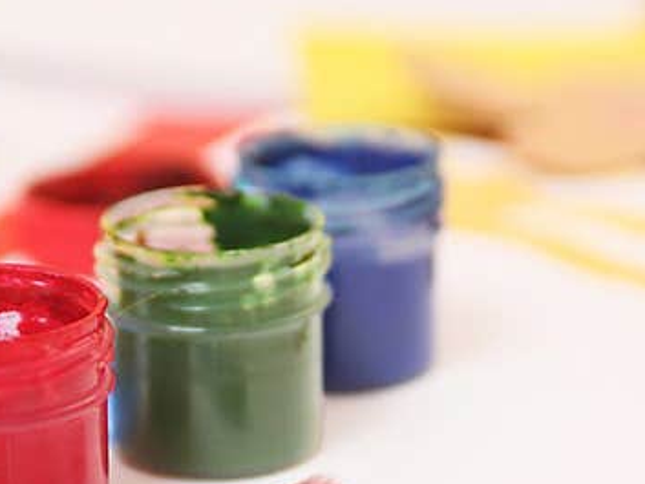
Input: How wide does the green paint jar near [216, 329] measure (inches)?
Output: I'd estimate 1.1 inches.
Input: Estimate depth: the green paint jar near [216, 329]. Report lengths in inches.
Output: Looks like 17.2 inches.
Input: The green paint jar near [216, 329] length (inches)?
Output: close to 1.6 inches
